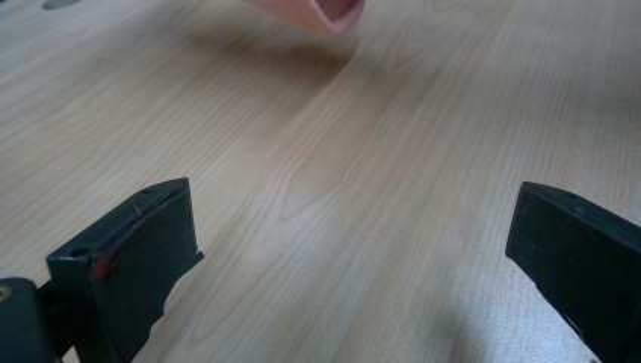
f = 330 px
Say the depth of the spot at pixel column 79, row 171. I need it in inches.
Depth: 7.3 in.
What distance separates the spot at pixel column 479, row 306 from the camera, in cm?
About 11.6 cm.
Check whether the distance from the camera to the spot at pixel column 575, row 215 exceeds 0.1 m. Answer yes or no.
no
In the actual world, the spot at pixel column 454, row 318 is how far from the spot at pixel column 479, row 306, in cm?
Roughly 1.1 cm in a straight line.
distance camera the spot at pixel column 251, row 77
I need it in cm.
About 22.3 cm.
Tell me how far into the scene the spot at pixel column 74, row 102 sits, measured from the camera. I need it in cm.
Estimated at 23.1 cm.
